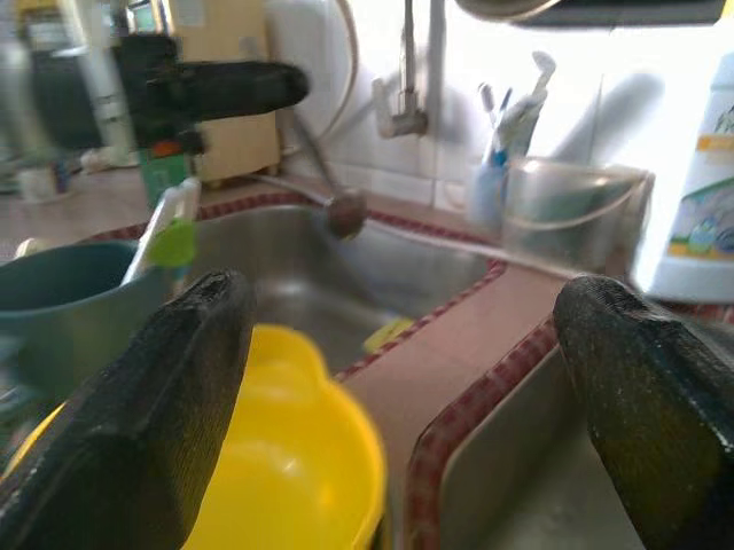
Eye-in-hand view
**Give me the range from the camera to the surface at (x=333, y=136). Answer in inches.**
Looks like 28.6 in.

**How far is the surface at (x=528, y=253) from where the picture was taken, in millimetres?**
428 mm or so.

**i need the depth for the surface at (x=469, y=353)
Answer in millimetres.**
Approximately 323 mm.

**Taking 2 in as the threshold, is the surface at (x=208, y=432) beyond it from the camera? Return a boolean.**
True

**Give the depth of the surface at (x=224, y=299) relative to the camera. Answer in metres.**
Its depth is about 0.085 m.

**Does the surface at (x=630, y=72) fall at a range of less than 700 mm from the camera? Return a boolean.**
True

